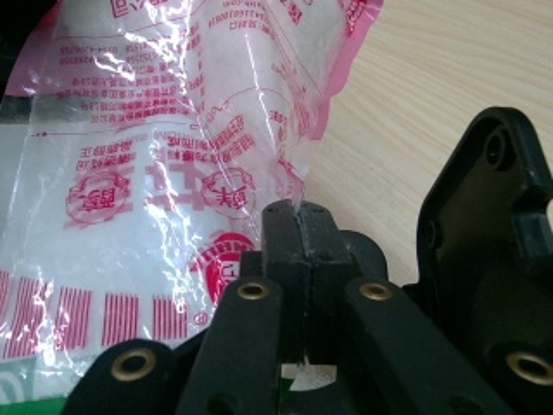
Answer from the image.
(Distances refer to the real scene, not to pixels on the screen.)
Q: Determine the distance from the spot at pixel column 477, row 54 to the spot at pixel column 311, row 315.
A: Approximately 30.6 cm.
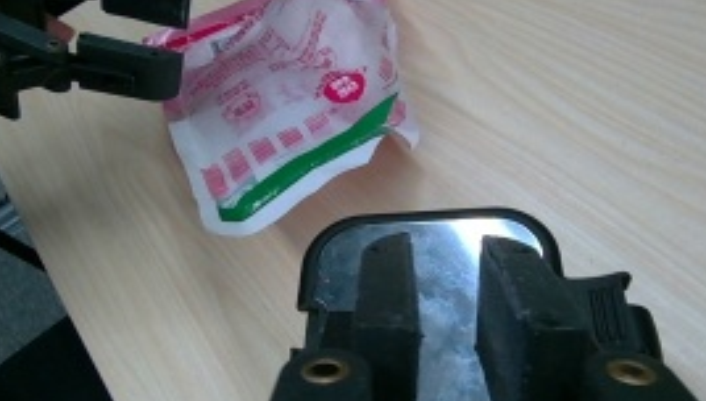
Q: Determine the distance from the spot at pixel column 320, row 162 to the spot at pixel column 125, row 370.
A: Approximately 13.9 cm.
